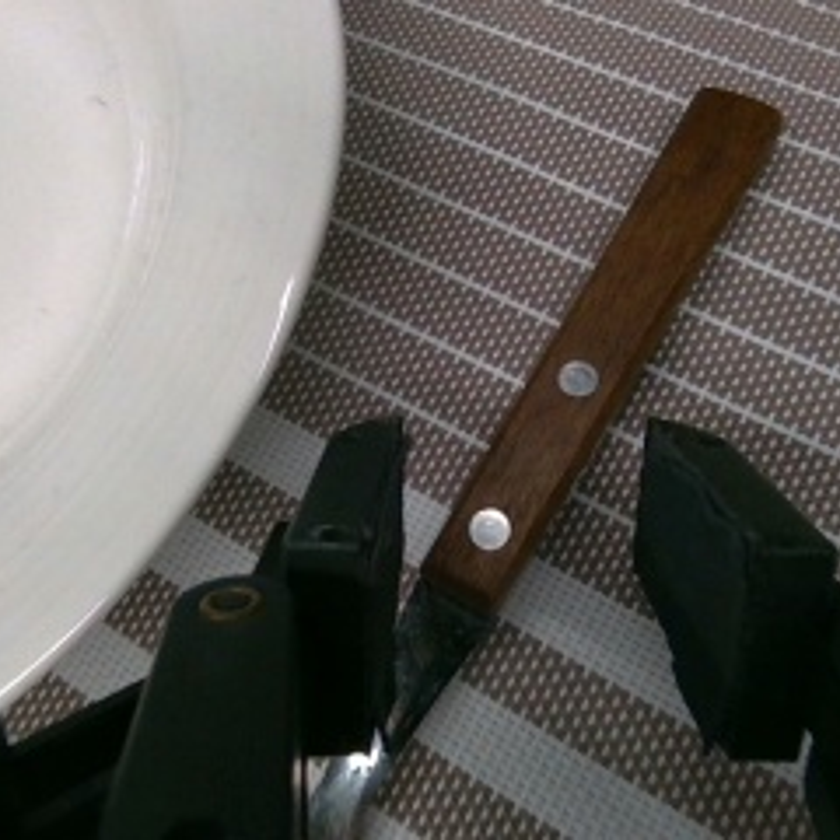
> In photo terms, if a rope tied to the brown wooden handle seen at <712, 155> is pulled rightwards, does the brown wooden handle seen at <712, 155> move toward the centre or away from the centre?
away from the centre
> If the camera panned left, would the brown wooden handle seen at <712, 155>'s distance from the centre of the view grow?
yes
